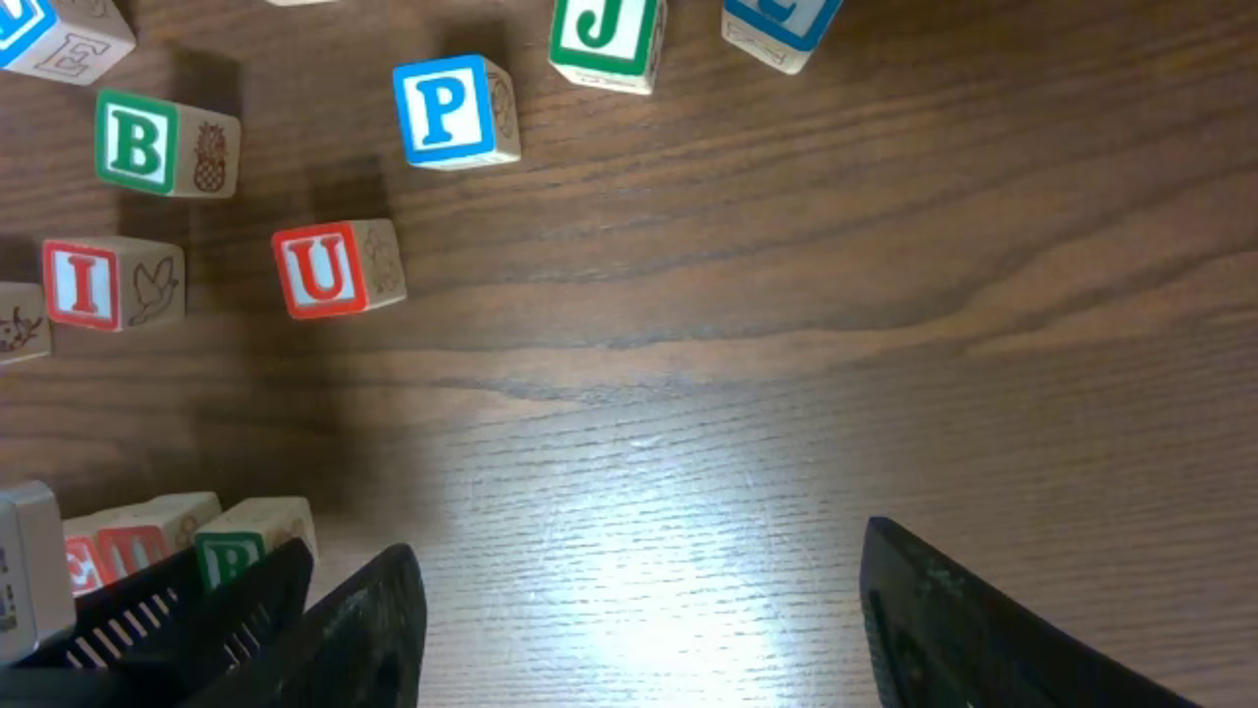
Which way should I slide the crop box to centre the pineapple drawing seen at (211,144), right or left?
Left.

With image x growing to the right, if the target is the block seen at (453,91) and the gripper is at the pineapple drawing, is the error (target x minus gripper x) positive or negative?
Positive.

